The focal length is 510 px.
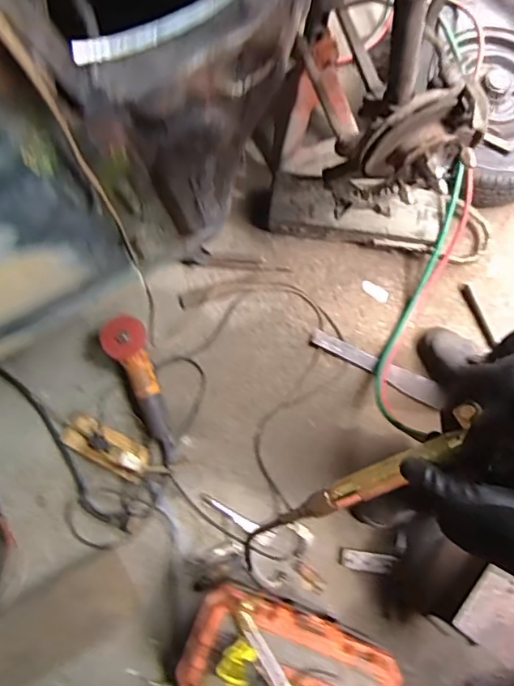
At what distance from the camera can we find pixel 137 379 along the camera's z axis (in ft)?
3.905

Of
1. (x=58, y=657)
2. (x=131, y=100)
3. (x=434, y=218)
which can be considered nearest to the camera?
(x=131, y=100)

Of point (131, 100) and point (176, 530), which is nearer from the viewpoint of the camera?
point (131, 100)

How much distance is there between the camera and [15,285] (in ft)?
1.598

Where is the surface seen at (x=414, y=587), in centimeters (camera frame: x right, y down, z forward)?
(35.1, 54.4, 114.3)

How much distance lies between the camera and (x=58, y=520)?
3.981 feet

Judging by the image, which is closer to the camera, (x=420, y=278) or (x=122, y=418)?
(x=122, y=418)

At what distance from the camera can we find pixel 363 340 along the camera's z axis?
1.267 meters

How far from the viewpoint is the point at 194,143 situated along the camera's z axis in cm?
52.0

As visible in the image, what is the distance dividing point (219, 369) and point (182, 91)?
2.793 feet

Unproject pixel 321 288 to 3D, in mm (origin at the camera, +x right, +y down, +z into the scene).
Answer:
(162, -137, 1292)

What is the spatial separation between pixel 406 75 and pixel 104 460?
982 mm

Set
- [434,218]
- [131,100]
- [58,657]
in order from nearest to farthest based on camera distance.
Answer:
1. [131,100]
2. [58,657]
3. [434,218]

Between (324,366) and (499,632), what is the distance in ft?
2.066

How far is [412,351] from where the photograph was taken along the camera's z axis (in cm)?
127.5

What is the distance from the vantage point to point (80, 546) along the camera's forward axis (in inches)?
47.27

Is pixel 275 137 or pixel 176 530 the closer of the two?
pixel 176 530

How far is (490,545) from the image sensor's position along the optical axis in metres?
0.398

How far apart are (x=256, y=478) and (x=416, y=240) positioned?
682mm

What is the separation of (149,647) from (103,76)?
44.02 inches

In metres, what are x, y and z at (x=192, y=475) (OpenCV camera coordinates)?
(-0.149, 0.307, 1.190)

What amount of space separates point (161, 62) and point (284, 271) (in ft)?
2.915

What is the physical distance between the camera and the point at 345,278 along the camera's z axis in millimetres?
1311
